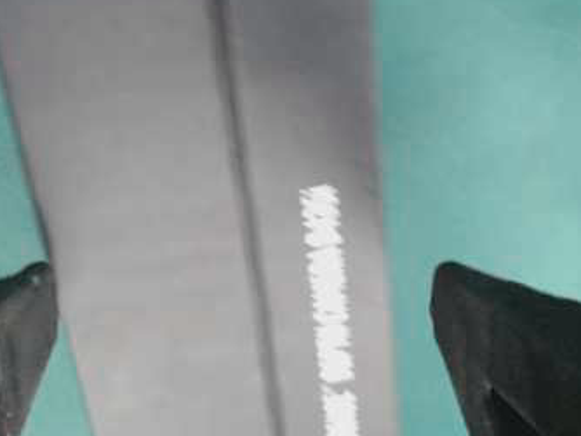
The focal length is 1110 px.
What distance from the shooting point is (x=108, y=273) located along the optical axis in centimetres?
16.1

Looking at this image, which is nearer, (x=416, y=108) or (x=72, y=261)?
(x=72, y=261)

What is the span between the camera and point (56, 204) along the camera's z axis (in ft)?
0.503

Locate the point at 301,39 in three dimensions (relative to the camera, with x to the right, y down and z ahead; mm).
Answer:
(1, -24, 147)

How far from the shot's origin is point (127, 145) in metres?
0.150

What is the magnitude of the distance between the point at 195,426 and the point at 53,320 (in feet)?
0.101

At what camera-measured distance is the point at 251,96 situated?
0.491 ft

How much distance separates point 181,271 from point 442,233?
13.0 centimetres

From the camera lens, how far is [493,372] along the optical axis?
138 mm

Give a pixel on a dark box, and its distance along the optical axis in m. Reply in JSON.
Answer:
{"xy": [207, 221], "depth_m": 0.159}

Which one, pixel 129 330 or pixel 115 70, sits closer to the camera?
pixel 115 70

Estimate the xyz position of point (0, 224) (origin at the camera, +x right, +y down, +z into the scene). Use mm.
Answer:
(-67, 2, 254)

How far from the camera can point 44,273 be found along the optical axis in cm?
15.7

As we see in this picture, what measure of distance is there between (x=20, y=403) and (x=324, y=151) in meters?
0.055

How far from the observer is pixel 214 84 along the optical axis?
0.148m

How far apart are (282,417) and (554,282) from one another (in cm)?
13.5

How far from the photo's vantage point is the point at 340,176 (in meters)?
0.159
